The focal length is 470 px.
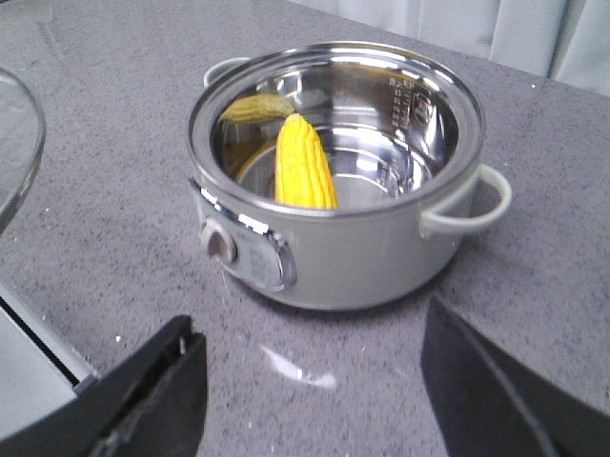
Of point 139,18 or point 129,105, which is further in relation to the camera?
point 139,18

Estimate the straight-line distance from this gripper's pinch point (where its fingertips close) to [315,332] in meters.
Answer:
0.289

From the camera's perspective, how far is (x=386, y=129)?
1.542 feet

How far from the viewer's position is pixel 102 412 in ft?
0.241

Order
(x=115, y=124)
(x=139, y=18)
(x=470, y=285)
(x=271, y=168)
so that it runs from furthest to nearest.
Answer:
(x=139, y=18) > (x=115, y=124) > (x=271, y=168) > (x=470, y=285)

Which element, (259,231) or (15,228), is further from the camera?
(15,228)

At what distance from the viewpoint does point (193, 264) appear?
18.00 inches

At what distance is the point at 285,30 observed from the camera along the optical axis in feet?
2.552

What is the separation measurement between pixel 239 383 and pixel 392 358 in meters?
0.123

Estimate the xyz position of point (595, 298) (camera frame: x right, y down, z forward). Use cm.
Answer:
(25.1, 6.9, 40.6)

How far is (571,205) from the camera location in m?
0.481

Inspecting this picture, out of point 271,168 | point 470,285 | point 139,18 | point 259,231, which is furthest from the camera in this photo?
point 139,18

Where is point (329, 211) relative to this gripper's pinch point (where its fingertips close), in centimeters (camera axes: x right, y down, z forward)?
(1.5, -3.6, 19.2)

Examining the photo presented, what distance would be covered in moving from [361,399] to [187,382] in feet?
0.933

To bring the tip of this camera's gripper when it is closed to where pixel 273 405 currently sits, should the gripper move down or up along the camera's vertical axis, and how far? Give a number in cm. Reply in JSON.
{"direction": "down", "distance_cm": 11.1}

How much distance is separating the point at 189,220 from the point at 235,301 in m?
0.120

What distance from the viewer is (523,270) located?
0.429 metres

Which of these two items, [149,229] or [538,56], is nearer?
[149,229]

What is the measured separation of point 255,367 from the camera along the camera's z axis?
38.0 cm

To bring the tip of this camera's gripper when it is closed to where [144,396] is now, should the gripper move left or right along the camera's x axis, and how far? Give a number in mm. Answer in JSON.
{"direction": "left", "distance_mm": 30}

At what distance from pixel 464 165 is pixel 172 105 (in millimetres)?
448

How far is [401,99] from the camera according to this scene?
1.458 ft

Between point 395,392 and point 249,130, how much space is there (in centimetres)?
26.3

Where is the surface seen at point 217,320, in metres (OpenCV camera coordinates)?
(-0.074, 0.090, 0.412)

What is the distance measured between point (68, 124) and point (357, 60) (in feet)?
1.339

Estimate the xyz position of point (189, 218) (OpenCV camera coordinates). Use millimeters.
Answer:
(-120, 1, 500)

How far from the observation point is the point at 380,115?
1.535 feet
